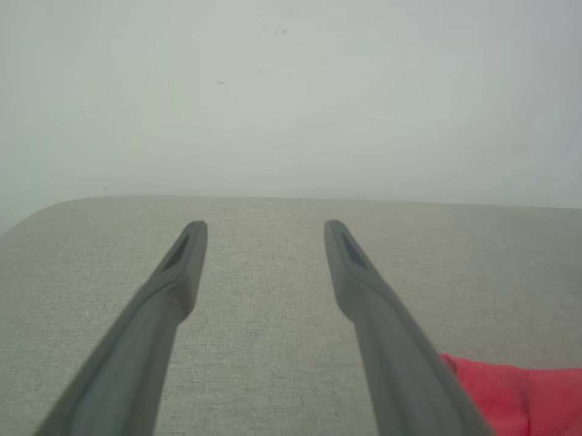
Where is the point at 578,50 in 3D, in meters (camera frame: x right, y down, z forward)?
(0.568, -0.330, 0.567)

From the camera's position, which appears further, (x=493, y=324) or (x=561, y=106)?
(x=561, y=106)

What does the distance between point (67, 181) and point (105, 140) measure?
148 mm

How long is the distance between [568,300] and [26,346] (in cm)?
51.5

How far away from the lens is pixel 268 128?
1.960 ft

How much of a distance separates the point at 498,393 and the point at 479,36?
2.003 ft

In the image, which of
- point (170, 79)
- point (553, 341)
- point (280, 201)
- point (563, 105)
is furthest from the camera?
point (563, 105)

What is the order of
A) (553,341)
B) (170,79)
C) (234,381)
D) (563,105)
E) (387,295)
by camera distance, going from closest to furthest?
(387,295) → (234,381) → (553,341) → (170,79) → (563,105)

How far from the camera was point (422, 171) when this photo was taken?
673mm

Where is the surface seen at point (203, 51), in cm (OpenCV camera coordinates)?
(-16.0, -30.6, 52.3)

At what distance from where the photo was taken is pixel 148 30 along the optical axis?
0.501 metres

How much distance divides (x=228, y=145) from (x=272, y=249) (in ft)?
1.086

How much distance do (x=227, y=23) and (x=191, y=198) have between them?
0.316 meters

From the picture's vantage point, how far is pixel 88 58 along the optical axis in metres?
0.516

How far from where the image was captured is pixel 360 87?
0.572 m

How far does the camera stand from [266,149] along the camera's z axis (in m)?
0.619

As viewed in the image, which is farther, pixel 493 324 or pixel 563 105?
pixel 563 105

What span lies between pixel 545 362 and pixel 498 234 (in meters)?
0.210

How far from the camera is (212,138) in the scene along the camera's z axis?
23.70 inches

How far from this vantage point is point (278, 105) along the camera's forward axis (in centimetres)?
57.6

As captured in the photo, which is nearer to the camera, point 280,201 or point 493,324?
point 493,324

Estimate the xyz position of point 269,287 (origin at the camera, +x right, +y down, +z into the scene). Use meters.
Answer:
(-0.022, 0.071, 0.303)

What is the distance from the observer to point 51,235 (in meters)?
0.368
